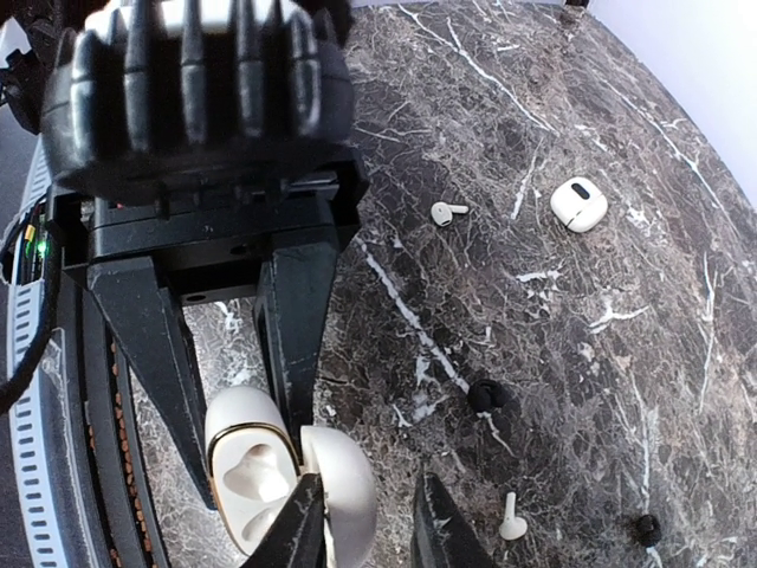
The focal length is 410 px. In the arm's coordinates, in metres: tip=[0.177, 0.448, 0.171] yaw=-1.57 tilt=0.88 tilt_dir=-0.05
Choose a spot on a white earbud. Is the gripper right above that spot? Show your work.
White earbud: pixel (442, 212)
Going straight down, the gripper lands at: (368, 491)
Gap right in the picture ≈ 0.065 m
Gap up in the picture ≈ 0.187 m
Picture right, in the arm's axes = (cos(yaw), sin(yaw)) = (cos(-1.57), sin(-1.57)) = (0.001, -1.000)
Picture up, in the arm's axes = (-sin(yaw), cos(yaw)) = (1.000, 0.001)
Move = gap right * picture right + gap up * picture up = 0.065 * (0.001, -1.000) + 0.187 * (1.000, 0.001) = (0.187, -0.065) m
Goal = tip + move = (0.177, 0.448) + (0.187, -0.065) = (0.364, 0.383) m
Length of the move = sqrt(0.187^2 + (-0.065)^2) = 0.198 m
Lined up (within 0.02 m)? 0.198 >= 0.02, so no
